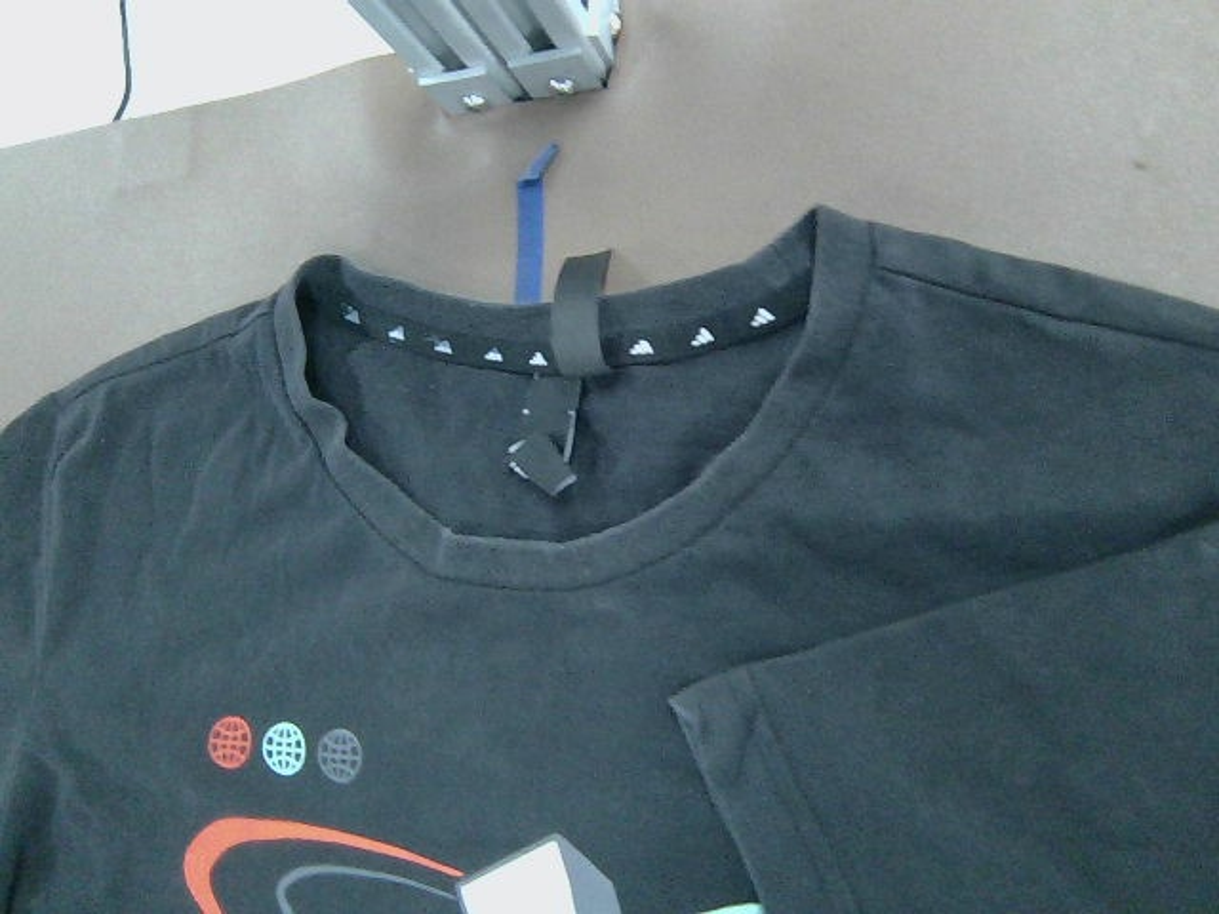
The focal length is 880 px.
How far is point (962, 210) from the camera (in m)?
0.259
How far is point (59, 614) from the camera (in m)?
0.343
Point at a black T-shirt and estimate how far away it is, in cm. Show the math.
Pixel: (852, 636)
Endpoints: (609, 296), (609, 876)
Apparent span = 876 - 296 = 580 px
Real span ~ 17.5 cm
Distance from the camera = focal length * real span / apparent span = 880 * 17.5 / 580 = 26.6 cm
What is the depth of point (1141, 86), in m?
0.248
